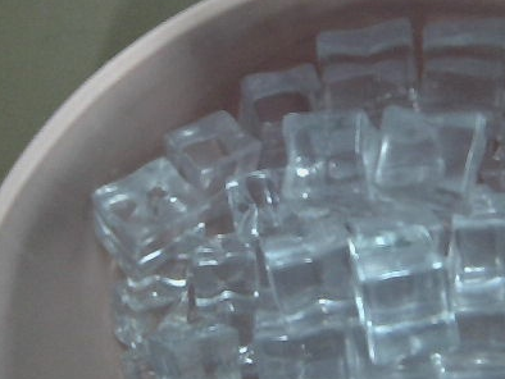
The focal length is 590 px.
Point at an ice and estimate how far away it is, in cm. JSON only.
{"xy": [209, 149], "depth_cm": 16.9}
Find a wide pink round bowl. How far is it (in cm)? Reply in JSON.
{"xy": [30, 369], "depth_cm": 14.8}
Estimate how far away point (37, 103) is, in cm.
21.2
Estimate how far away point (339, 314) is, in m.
0.158
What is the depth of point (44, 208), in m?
0.133
